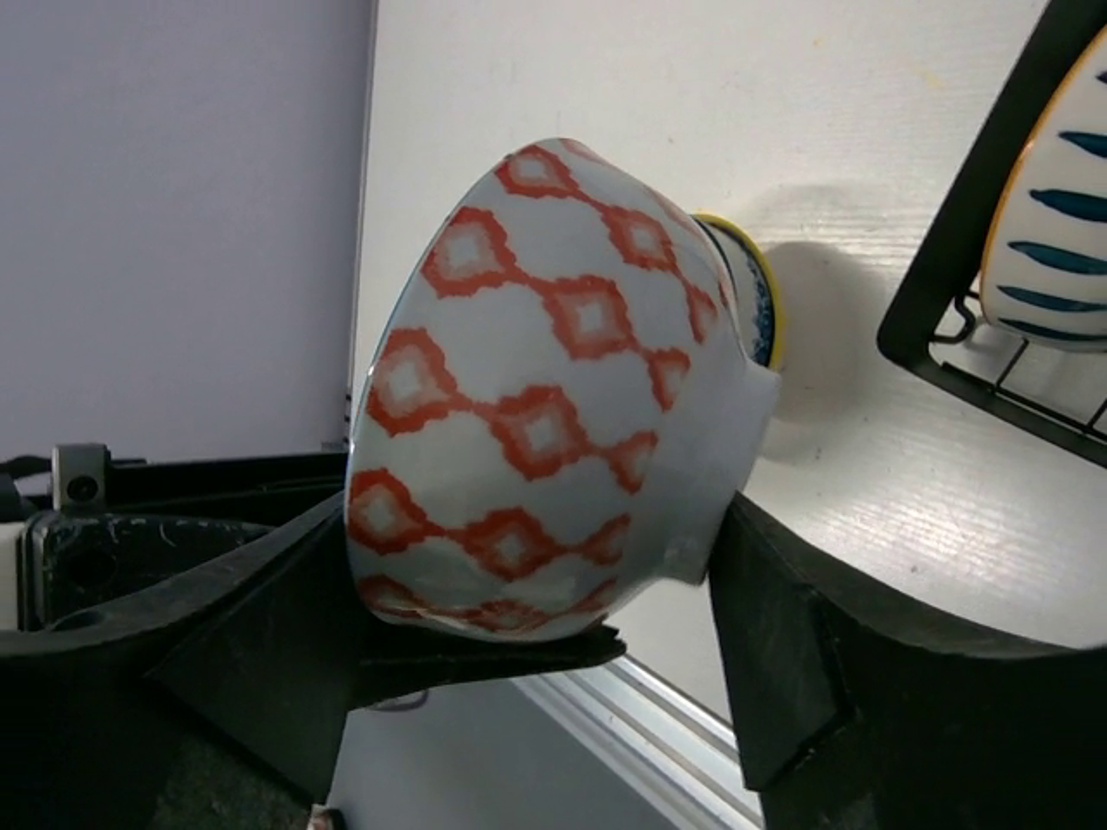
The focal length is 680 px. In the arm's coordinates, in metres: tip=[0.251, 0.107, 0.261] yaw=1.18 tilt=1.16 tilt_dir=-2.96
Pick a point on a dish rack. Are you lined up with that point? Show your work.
Dish rack: at (1043, 389)
Spot straight below the gripper: (991, 452)
Gap right in the picture ≈ 0.024 m
Gap up in the picture ≈ 0.027 m
Picture right, in the arm's axes = (cos(yaw), sin(yaw)) = (cos(1.18), sin(1.18)) = (0.381, 0.925)
Picture up, in the arm's axes = (-sin(yaw), cos(yaw)) = (-0.925, 0.381)
Move = gap right × picture right + gap up × picture up = 0.024 × (0.381, 0.925) + 0.027 × (-0.925, 0.381) = (-0.016, 0.032) m
Target = tip + move = (0.251, 0.107) + (-0.016, 0.032) = (0.235, 0.139) m
Distance to move = √((-0.016)² + 0.032²) = 0.036 m
Lined up (within 0.02 m)? 0.036 ≥ 0.02, so no
